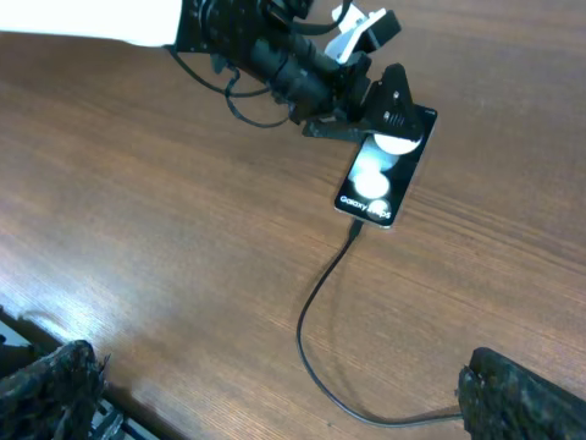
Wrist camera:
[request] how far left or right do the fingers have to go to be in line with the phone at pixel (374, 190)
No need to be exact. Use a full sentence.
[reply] The side offset from the fingertips to the phone at pixel (374, 190) works out to 0.10 m to the right.
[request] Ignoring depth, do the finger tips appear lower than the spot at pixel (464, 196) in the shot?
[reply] Yes.
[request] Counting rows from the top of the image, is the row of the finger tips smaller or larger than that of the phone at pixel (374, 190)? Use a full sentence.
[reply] The row number is larger for the finger tips.
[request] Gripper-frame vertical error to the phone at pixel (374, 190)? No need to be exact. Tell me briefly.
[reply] It's 0.09 m down in the gripper's frame.
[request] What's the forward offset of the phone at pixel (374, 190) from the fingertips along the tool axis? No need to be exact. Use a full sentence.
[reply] The gripper's remaining advance to be level with the phone at pixel (374, 190) is 0.36 m.
